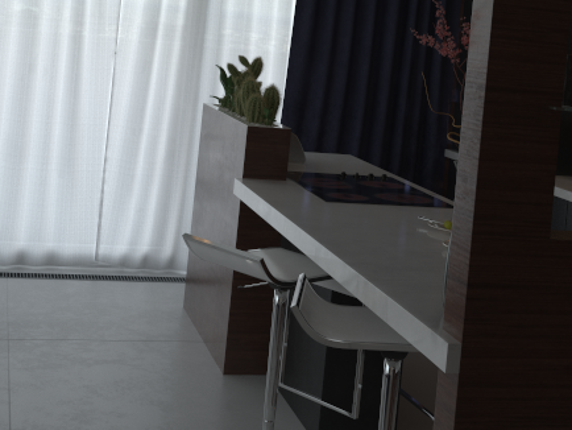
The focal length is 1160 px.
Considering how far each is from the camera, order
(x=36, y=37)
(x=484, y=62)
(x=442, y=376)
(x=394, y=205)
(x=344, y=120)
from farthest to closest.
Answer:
(x=344, y=120) → (x=36, y=37) → (x=394, y=205) → (x=442, y=376) → (x=484, y=62)

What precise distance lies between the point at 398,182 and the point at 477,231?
8.06 feet

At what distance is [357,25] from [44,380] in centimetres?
280

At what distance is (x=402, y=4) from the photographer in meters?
6.44

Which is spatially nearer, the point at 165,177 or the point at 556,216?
the point at 556,216

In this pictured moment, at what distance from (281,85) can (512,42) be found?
13.2 feet

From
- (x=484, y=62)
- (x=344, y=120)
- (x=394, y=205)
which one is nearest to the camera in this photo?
(x=484, y=62)

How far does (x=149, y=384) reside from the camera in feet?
14.8

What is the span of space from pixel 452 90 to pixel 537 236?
4.20 m

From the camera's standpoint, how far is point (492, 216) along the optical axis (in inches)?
94.5

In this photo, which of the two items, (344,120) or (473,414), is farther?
(344,120)

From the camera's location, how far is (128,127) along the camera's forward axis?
244 inches

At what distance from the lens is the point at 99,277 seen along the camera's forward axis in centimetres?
618

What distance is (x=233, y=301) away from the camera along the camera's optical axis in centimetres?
466

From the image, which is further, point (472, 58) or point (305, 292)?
point (305, 292)

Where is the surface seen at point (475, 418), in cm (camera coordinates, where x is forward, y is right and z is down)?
(247, 39, 41)

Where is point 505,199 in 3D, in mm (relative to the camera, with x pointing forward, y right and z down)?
(2399, 450, -29)

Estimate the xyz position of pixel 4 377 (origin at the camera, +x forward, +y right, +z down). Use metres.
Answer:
(4.46, -1.01, 0.57)

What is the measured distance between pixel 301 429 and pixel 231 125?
1.31 meters

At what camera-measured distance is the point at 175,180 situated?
628 cm

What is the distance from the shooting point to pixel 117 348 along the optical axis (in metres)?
4.93

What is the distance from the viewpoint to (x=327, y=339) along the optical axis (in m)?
2.86

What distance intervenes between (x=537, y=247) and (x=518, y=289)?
9 cm
